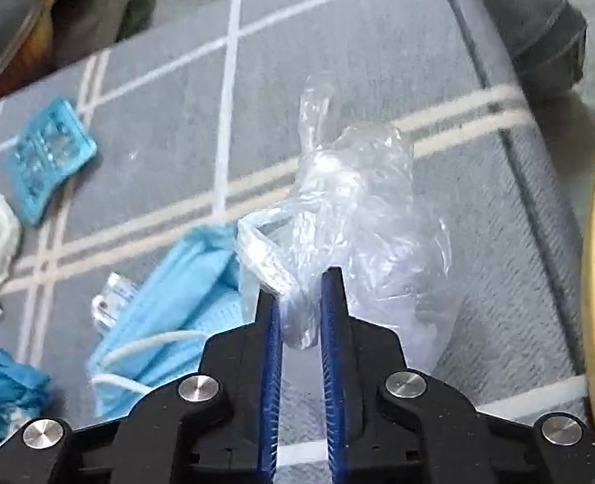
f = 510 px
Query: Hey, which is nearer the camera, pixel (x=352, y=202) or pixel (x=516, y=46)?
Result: Comparing pixel (x=352, y=202) and pixel (x=516, y=46), the smaller distance from the camera belongs to pixel (x=352, y=202).
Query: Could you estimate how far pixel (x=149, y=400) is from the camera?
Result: From the viewpoint of this photo, pixel (x=149, y=400) is 7.8 cm away.
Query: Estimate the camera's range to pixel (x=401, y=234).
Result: The depth of pixel (x=401, y=234) is 14.1 cm.
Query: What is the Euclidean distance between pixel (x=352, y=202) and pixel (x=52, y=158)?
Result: Going straight from pixel (x=352, y=202) to pixel (x=52, y=158) covers 24.5 cm.
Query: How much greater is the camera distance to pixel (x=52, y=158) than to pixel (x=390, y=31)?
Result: How much farther pixel (x=52, y=158) is than pixel (x=390, y=31) from the camera: 6.2 cm.
